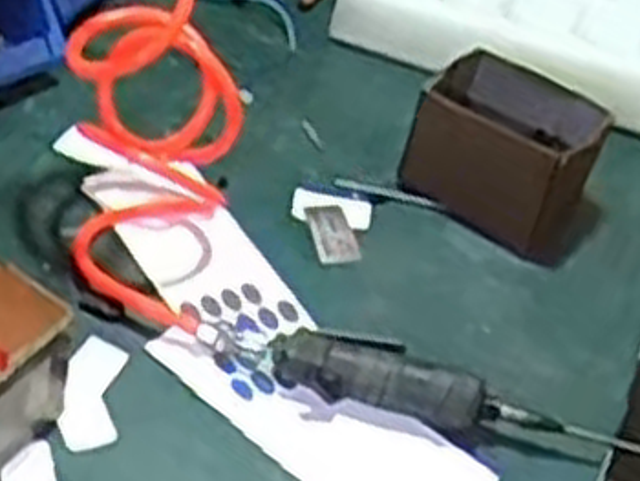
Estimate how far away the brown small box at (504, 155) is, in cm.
109.8
